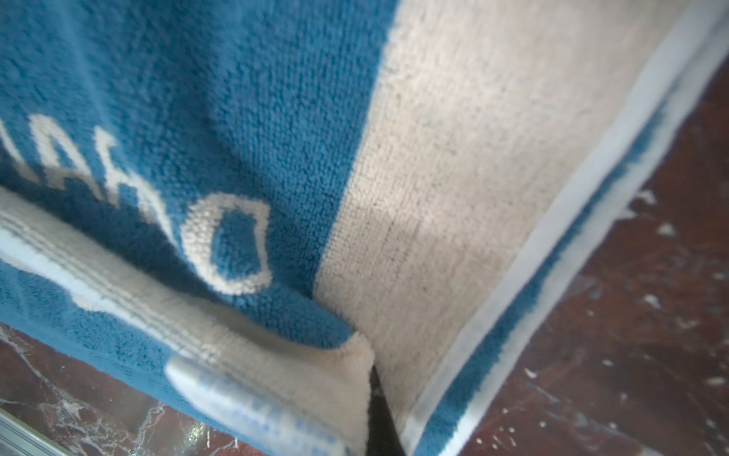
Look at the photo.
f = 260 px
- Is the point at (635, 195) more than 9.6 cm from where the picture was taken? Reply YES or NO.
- NO
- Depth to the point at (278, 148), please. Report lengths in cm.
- That's 7.3 cm.
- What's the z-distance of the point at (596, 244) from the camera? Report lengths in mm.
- Somewhere near 68 mm.
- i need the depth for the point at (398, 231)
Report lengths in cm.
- Looks like 7.9 cm.
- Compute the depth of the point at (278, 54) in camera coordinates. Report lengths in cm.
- The point at (278, 54) sits about 6.3 cm away.
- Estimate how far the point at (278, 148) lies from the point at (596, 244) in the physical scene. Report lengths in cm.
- Roughly 9.0 cm in a straight line.
